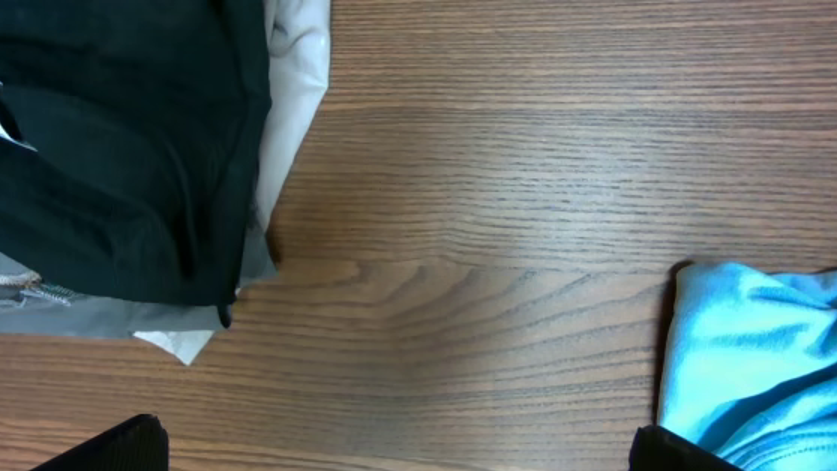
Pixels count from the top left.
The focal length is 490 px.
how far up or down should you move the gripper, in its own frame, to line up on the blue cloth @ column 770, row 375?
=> The TCP, moving up or down in the gripper frame to center on the blue cloth @ column 770, row 375, needs to go 8.6 cm down.
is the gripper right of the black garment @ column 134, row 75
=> Yes
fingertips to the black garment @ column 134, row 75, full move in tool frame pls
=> Measured from the fingertips in the tool frame, the black garment @ column 134, row 75 lies 10.6 cm to the left, 5.7 cm up and 13.6 cm forward.
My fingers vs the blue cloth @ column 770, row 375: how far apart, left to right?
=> Taken left-right from the claw, the blue cloth @ column 770, row 375 is located 19.1 cm to the right.
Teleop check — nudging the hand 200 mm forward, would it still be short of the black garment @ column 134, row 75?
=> No
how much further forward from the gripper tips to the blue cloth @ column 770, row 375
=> To be level with the blue cloth @ column 770, row 375, the gripper must still advance 12.9 cm.
